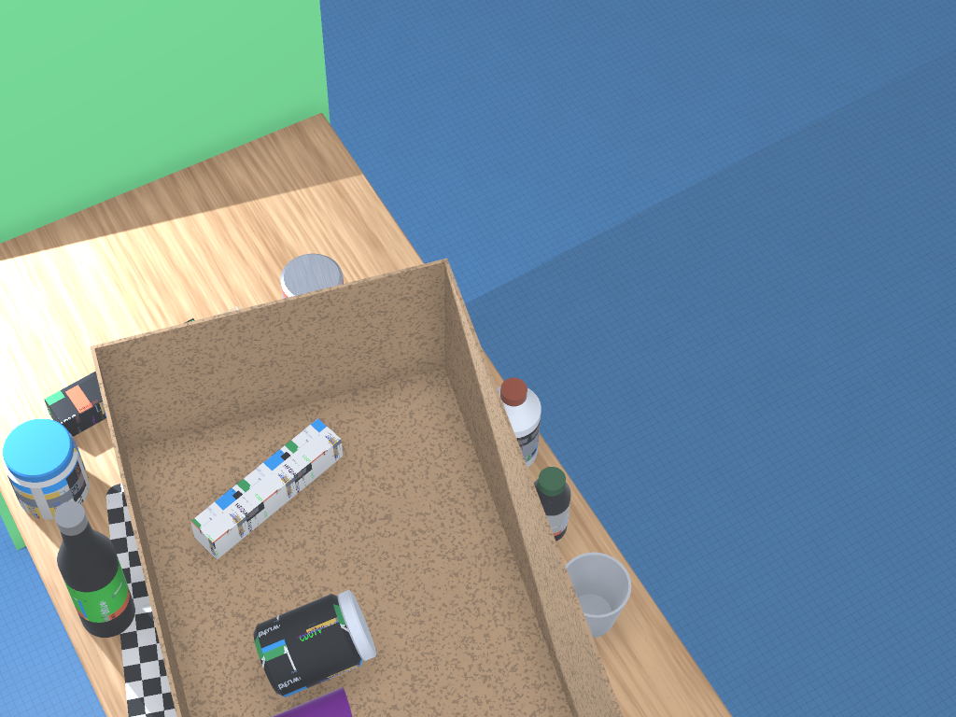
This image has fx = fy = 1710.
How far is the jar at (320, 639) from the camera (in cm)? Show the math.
Physical size ≈ 11.5 cm
Opposite edges: (262, 664), (365, 621)
Size in pixels = √((365 - 262)² + (664 - 621)²) = 112 px
Distance from the camera = focal length × physical size / size in pixels = 1710 × 11.5 / 112 = 175.6 cm
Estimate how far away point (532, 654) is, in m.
1.872
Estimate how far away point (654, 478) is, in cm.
283.1
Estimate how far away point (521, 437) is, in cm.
193.6
